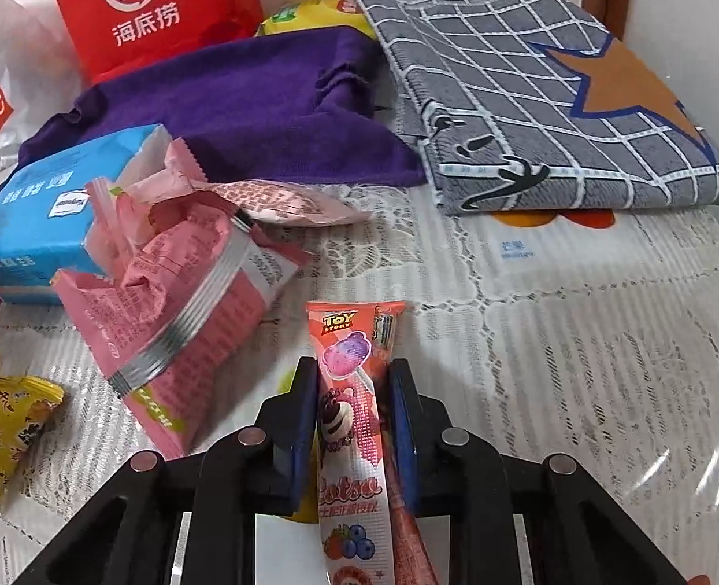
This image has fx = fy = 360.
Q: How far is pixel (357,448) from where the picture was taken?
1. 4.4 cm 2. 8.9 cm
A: 2
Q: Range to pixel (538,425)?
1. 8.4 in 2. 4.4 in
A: 2
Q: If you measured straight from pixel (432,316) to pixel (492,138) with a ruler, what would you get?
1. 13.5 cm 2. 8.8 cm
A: 2
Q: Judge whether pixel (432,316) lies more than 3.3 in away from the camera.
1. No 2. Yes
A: 2
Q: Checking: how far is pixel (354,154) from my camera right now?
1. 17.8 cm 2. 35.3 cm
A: 1
